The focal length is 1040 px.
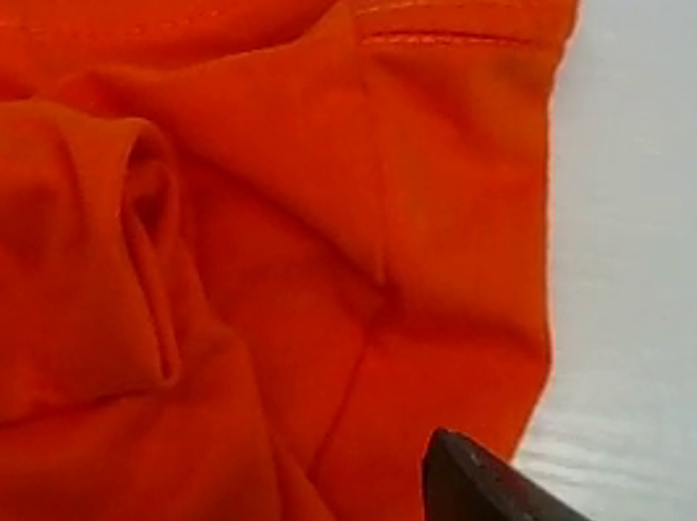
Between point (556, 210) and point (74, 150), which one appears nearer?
point (74, 150)

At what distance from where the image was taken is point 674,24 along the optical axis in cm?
26.1

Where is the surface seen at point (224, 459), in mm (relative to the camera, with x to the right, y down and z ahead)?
(-24, 38, 194)

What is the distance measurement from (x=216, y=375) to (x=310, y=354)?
22mm

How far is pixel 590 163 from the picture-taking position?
24.9cm

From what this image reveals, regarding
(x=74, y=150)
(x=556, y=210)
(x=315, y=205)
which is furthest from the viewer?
(x=556, y=210)

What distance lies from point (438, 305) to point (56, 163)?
0.079 metres

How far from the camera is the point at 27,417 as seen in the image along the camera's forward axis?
0.622ft

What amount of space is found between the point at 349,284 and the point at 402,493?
0.044 m

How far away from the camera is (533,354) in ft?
0.717

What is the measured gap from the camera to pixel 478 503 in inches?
4.75

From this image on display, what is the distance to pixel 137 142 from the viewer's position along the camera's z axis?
194mm

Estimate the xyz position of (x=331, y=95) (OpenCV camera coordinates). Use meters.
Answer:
(-0.004, -0.032, 0.204)

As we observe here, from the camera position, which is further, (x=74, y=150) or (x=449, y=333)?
(x=449, y=333)

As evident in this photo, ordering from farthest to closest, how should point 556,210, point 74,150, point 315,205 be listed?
point 556,210 → point 315,205 → point 74,150

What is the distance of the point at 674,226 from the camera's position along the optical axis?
0.251m

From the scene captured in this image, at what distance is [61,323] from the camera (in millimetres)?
188

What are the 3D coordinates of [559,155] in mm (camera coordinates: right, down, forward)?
(48, -24, 248)

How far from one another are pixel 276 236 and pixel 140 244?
0.031 metres

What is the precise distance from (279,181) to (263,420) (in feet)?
0.153

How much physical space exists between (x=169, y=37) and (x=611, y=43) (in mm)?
106

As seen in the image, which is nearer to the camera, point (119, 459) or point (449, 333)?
point (119, 459)

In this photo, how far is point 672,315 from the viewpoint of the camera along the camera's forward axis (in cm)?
24.6
